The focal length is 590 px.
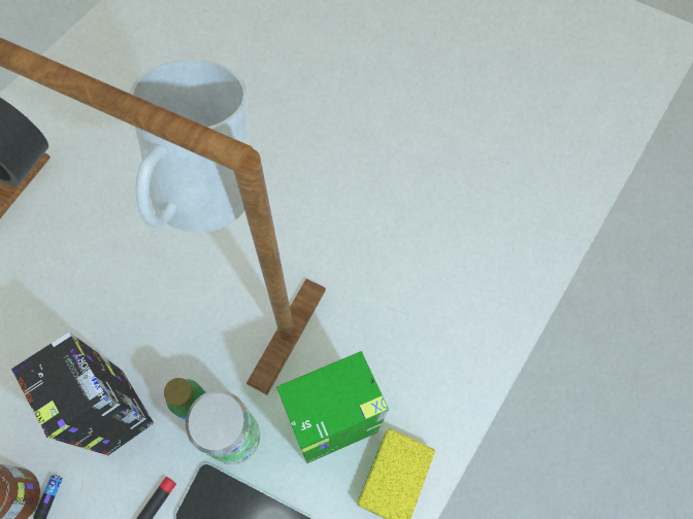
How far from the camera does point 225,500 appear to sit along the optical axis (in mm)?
679

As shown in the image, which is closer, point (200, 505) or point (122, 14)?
point (200, 505)

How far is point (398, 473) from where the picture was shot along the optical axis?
67.1 cm

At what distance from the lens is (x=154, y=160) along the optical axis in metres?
0.418

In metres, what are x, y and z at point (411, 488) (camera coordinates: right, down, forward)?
(0.073, 0.256, 0.665)

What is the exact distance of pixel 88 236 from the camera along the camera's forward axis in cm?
82.3

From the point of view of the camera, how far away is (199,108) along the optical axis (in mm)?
503

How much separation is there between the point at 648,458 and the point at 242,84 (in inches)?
51.94

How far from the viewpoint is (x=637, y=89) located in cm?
94.6

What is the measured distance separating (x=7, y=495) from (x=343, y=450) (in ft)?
1.232

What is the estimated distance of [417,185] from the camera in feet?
2.847

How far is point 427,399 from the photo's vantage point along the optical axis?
0.742 metres

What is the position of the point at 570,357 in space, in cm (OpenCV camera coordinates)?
(53.7, 23.7, 145.8)

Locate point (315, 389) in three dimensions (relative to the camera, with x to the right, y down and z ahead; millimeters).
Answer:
(-31, 128, 579)

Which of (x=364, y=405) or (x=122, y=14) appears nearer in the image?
(x=364, y=405)

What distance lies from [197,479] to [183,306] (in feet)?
0.735

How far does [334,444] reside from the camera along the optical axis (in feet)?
2.114

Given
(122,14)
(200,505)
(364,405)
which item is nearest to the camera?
(364,405)

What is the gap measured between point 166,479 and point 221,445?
137 millimetres

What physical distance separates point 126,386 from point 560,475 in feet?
3.407

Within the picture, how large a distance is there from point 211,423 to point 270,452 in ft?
0.436

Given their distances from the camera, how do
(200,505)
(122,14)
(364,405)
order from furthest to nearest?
(122,14) > (200,505) > (364,405)
